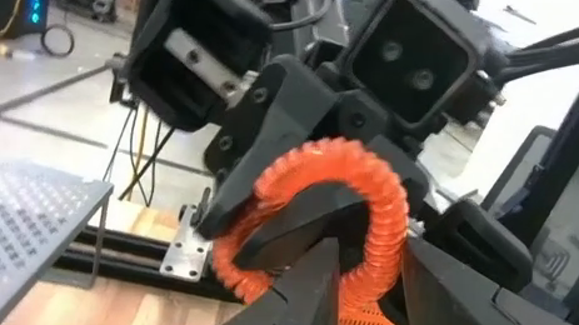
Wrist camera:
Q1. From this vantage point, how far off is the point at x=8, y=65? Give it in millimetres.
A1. 3371 mm.

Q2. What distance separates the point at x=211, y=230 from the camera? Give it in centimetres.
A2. 13.3 cm.

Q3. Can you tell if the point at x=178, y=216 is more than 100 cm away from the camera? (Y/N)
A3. N.

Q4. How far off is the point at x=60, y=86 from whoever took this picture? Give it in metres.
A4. 3.334 m.

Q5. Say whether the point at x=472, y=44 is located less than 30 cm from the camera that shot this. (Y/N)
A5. Y.

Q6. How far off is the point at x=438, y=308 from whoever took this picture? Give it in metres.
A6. 0.076 m.

